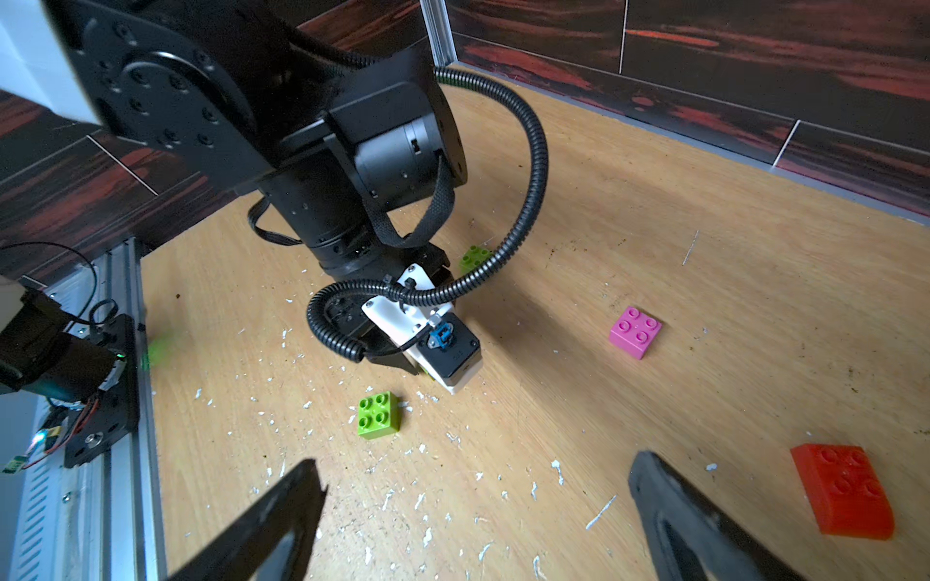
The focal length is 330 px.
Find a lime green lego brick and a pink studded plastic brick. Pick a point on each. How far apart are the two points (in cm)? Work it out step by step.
Lime green lego brick: at (379, 414), depth ≈ 29.5 cm
Pink studded plastic brick: at (634, 331), depth ≈ 28.7 cm
Difference across the image ≈ 23.8 cm
Depth difference = 29.5 - 28.7 = 0.8 cm
Total distance = √(difference across the image² + depth difference²) = √(23.8² + 0.8²) = 23.8 cm
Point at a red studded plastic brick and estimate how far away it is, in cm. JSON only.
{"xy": [847, 497], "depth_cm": 20.1}
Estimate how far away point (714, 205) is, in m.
0.368
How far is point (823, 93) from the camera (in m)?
0.325
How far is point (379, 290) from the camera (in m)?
0.210
